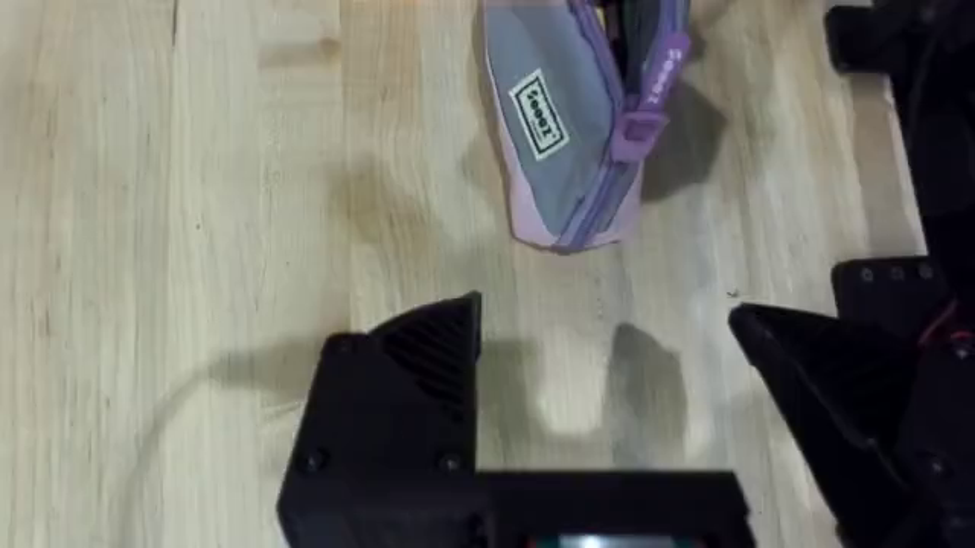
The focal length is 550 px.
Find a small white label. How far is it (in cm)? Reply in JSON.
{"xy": [543, 127], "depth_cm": 27.4}
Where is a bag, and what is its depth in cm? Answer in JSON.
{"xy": [584, 58], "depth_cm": 24.6}
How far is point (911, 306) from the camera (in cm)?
33.1
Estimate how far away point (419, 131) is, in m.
0.322
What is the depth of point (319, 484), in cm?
9.3
